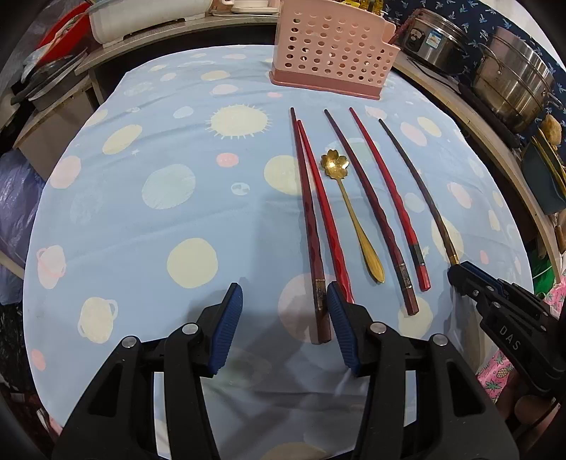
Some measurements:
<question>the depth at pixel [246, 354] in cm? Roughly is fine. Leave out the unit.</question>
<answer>11</answer>
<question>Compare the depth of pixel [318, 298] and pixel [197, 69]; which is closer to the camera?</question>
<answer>pixel [318, 298]</answer>
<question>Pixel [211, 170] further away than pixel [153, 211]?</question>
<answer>Yes.</answer>
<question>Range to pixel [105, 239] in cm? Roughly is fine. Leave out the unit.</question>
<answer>13</answer>
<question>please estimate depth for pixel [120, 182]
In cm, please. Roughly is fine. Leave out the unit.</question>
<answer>16</answer>
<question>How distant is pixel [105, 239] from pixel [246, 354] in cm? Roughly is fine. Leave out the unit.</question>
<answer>14</answer>
